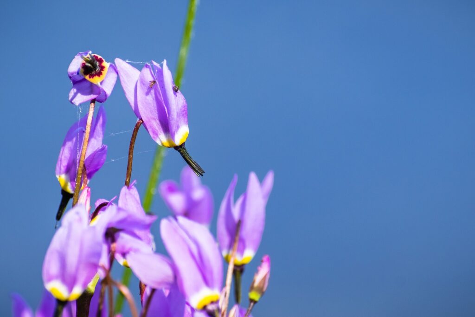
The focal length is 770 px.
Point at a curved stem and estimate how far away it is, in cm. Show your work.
Location: (83, 153)
Endpoints: (73, 205), (93, 99)
Apparent span = √((93 − 73)² + (205 − 99)²) = 108 px
Actual span ≈ 1.9 cm
Depth = focal length × actual span / apparent span = 770 × 1.9 / 108 = 13.5 cm
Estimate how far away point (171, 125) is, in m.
0.146
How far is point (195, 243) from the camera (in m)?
0.117
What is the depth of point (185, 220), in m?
0.116
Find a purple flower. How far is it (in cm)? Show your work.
Location: (158, 106)
Endpoints: (118, 58), (201, 175)
Apparent span = √((201 − 118)² + (175 − 58)²) = 143 px
Actual span ≈ 2.7 cm
Depth = focal length × actual span / apparent span = 770 × 2.7 / 143 = 14.5 cm
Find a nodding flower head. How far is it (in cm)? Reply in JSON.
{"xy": [91, 78], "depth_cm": 14.5}
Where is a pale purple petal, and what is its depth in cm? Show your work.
Location: (72, 256)
Endpoints: (60, 299), (83, 205)
Apparent span = √((83 − 60)² + (299 − 205)²) = 97 px
Actual span ≈ 1.5 cm
Depth = focal length × actual span / apparent span = 770 × 1.5 / 97 = 11.9 cm
